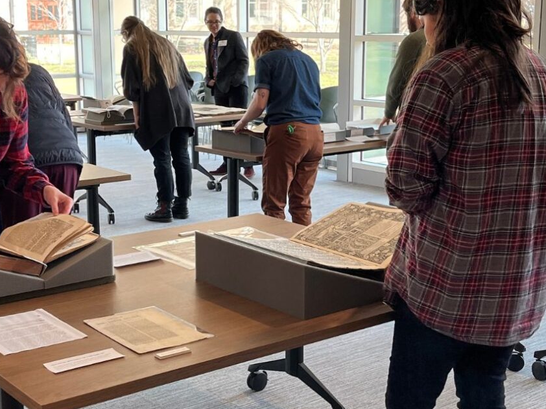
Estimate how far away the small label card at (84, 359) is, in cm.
176.2
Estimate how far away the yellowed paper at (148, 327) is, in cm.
193.3
